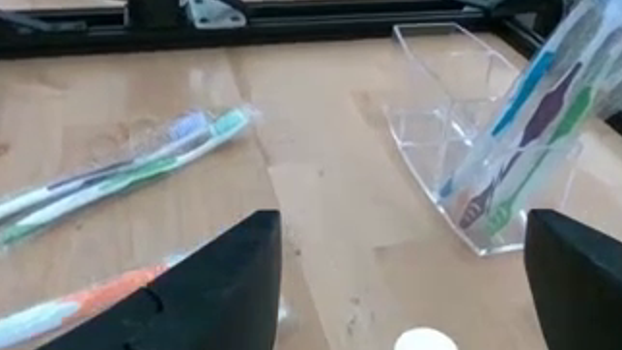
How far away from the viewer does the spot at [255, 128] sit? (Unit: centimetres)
49.5
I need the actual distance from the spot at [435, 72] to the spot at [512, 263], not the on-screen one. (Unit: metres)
0.257
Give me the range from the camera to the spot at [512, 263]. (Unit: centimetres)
38.2
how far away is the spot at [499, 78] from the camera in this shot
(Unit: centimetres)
59.1
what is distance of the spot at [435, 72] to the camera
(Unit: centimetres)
58.9
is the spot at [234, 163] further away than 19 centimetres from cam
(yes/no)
Yes
